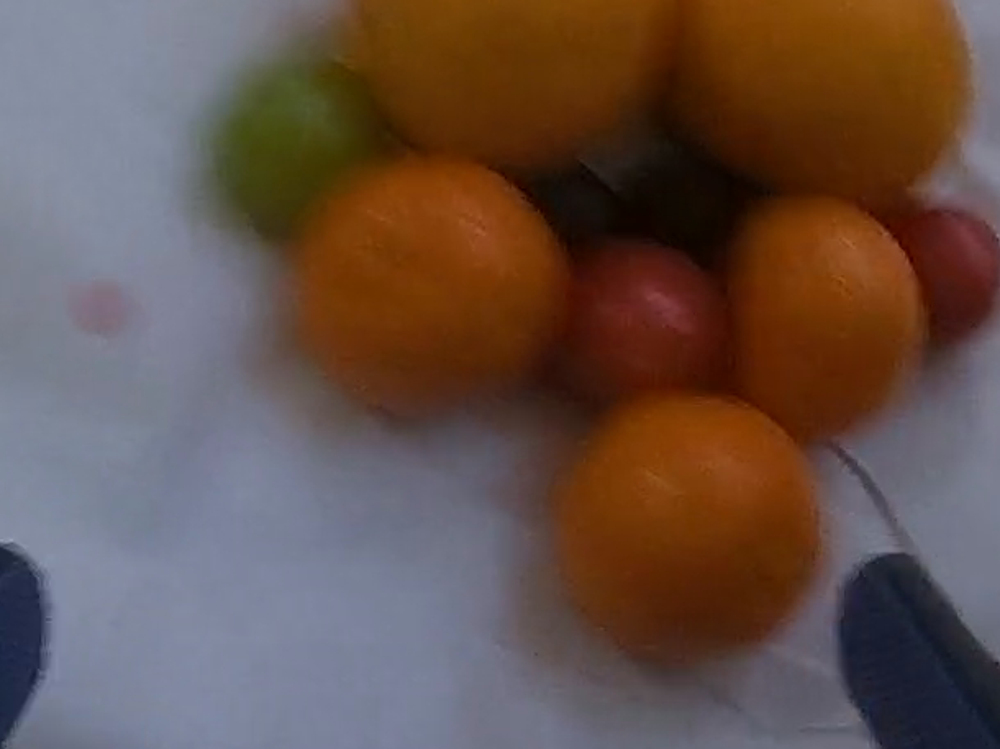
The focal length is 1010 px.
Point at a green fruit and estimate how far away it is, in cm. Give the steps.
Position in the image: (300, 125)
Edges: (222, 195), (358, 78)
Span in the image = sqrt((358 - 222)**2 + (195 - 78)**2) = 179 px
Real span ~ 3.1 cm
Distance from the camera = focal length * real span / span in the image = 1010 * 3.1 / 179 = 17.5 cm
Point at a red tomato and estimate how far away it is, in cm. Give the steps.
Position in the image: (646, 317)
Edges: (568, 322), (728, 322)
Span in the image = 728 - 568 = 160 px
Real span ~ 2.8 cm
Distance from the camera = focal length * real span / span in the image = 1010 * 2.8 / 160 = 17.7 cm
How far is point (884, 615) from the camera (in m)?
0.09
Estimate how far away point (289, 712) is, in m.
0.14
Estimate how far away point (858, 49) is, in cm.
16.6
